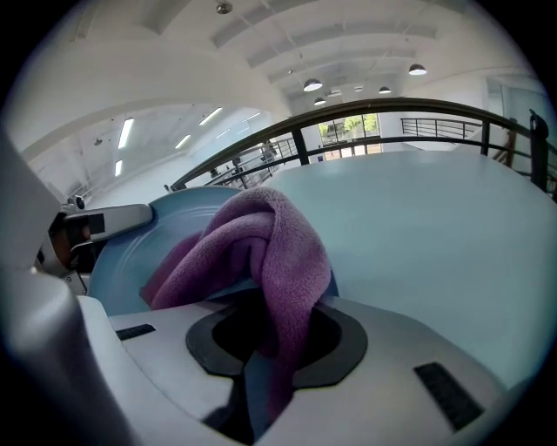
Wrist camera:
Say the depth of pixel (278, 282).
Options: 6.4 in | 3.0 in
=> 3.0 in
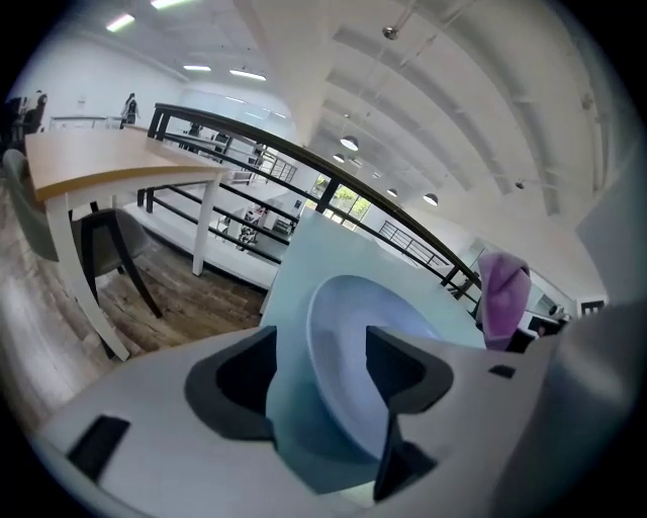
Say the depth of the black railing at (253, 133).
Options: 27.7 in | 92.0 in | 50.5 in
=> 27.7 in
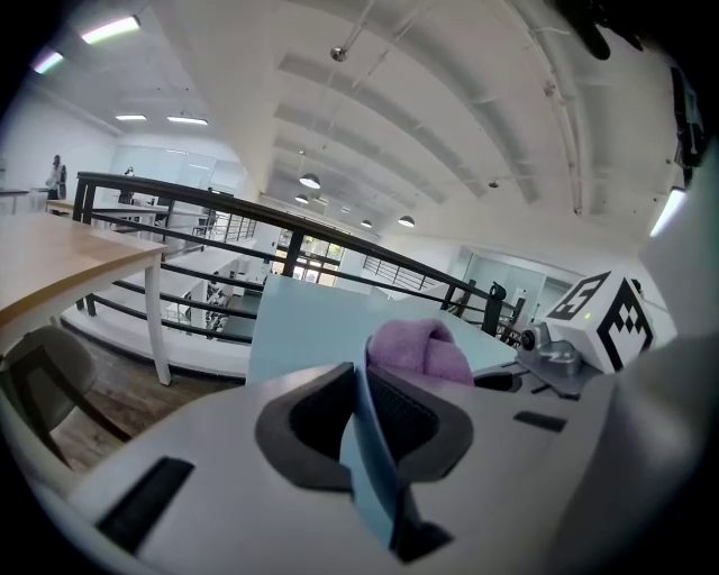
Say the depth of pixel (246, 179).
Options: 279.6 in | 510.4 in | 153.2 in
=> 153.2 in
